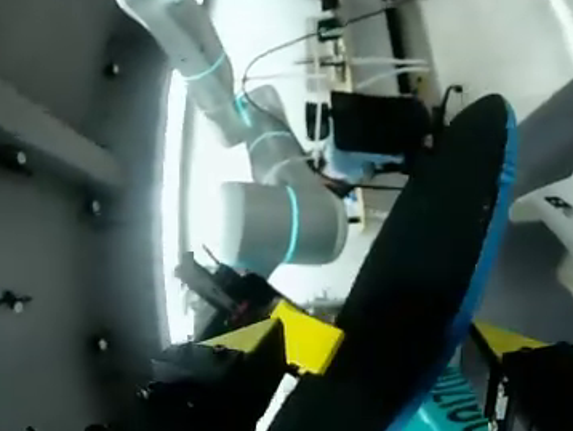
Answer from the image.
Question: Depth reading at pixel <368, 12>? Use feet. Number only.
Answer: 11.2

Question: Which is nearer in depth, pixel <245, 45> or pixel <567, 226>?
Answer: pixel <567, 226>

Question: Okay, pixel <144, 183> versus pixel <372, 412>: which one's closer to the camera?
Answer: pixel <372, 412>

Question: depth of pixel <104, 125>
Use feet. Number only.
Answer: 10.3

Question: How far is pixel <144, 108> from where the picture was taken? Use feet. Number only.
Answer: 11.0

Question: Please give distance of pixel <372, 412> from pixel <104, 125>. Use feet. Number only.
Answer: 12.4

